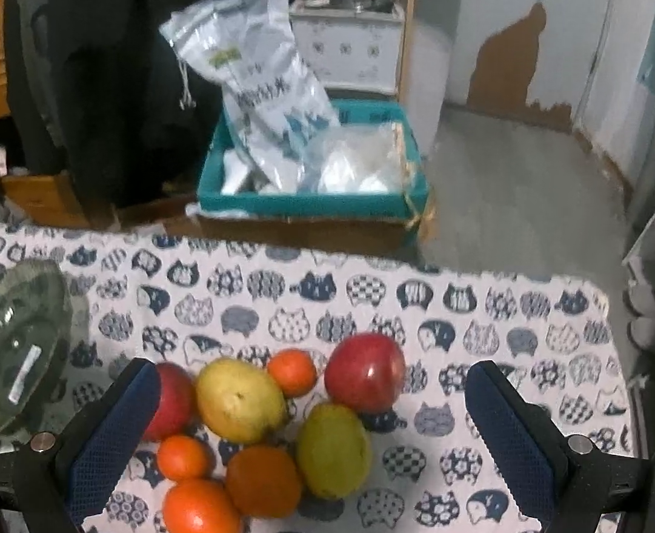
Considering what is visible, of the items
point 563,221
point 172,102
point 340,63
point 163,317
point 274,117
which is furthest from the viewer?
point 563,221

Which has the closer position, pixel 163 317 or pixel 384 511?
pixel 384 511

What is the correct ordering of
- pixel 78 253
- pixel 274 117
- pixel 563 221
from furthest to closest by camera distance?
pixel 563 221, pixel 274 117, pixel 78 253

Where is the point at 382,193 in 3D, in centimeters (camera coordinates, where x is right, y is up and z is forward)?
(7.8, 10.3, 51.9)

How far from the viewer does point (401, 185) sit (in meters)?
0.524

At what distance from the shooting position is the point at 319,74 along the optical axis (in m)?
0.671

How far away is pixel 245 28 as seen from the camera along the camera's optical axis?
48.8cm

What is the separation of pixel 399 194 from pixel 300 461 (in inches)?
15.06

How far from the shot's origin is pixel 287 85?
1.910 feet

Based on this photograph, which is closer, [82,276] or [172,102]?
[82,276]

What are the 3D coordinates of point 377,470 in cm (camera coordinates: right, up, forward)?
(4.5, -17.5, 28.7)

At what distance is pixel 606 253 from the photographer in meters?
0.958

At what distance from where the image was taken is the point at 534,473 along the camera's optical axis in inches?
2.60

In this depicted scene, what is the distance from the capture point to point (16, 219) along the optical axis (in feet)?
2.633

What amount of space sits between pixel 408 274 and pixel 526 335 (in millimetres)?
150

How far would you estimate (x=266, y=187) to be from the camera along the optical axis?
582mm

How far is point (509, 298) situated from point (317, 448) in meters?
0.263

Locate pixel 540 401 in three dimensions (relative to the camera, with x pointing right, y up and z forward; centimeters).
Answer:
(21.4, -13.5, 31.3)

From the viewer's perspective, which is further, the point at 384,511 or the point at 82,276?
the point at 82,276

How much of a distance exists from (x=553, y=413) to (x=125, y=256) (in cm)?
49.4

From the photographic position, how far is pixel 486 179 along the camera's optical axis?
1.158 m

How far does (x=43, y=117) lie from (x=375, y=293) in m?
0.693

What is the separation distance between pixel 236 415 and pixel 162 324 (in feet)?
0.496
